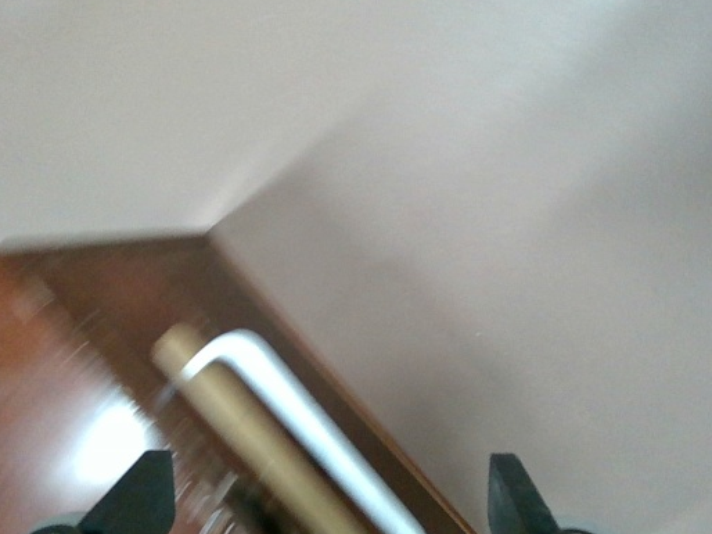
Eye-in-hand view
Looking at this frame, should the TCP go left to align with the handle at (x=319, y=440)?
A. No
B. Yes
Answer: B
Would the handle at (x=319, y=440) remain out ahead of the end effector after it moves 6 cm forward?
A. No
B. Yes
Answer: B
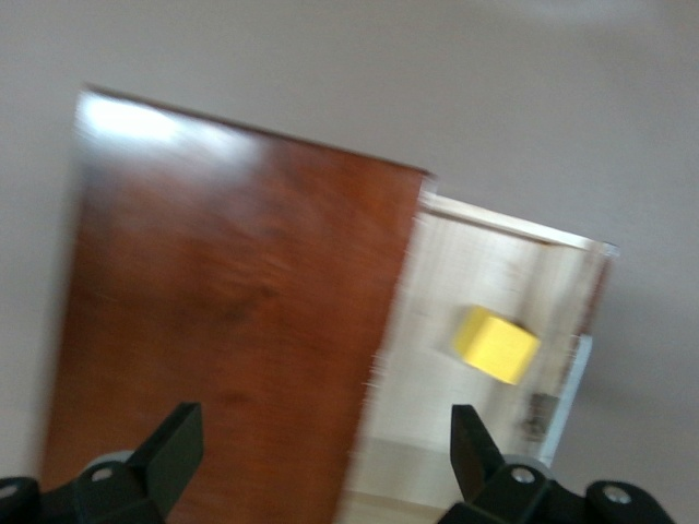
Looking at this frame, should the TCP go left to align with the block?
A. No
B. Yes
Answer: A
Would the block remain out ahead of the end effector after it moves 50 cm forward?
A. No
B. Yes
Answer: A
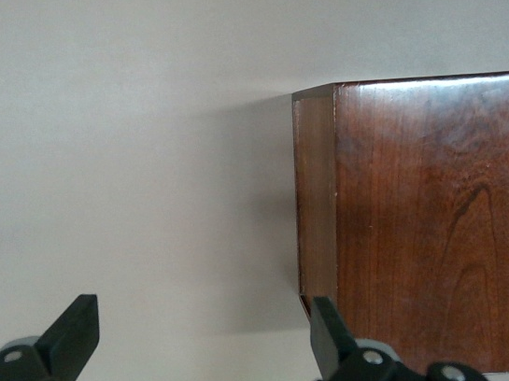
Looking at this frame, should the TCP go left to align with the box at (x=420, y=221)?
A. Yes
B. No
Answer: B
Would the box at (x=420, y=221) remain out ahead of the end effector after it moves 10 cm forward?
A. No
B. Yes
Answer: B
